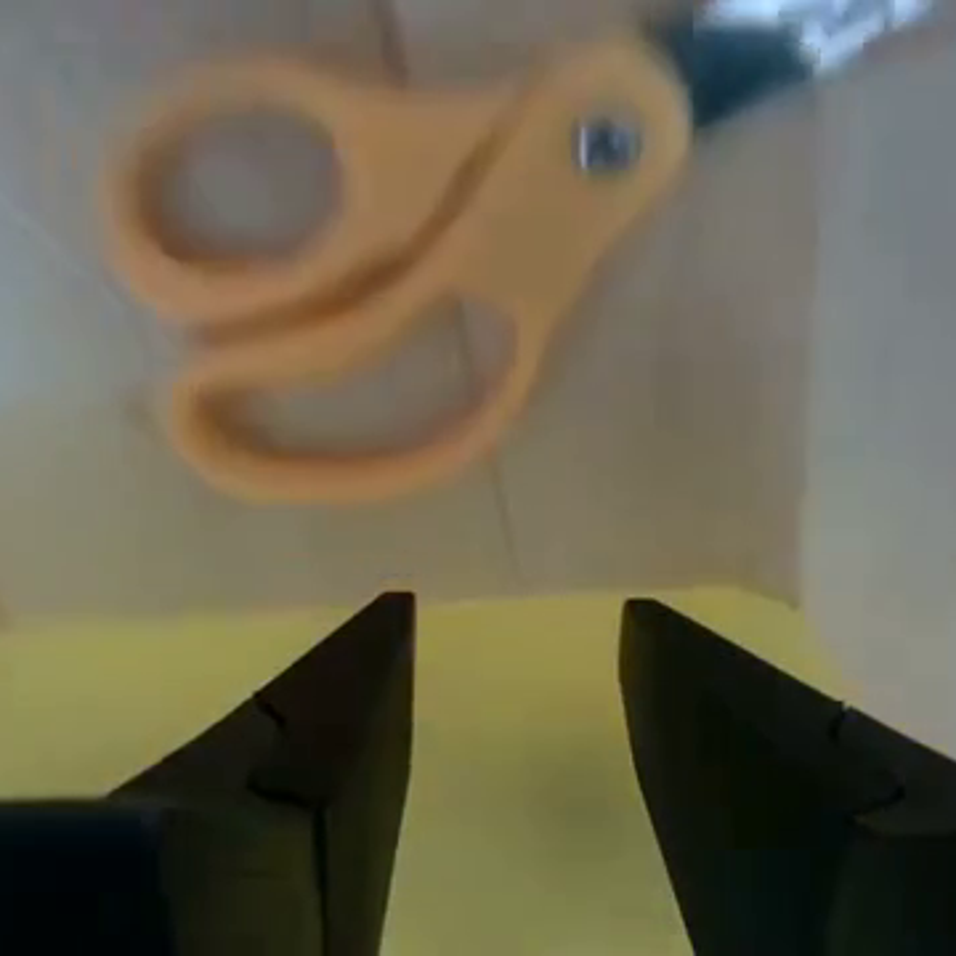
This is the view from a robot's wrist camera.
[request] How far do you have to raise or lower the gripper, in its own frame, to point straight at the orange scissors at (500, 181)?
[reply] 54mm up
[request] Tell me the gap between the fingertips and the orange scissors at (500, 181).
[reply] 55mm
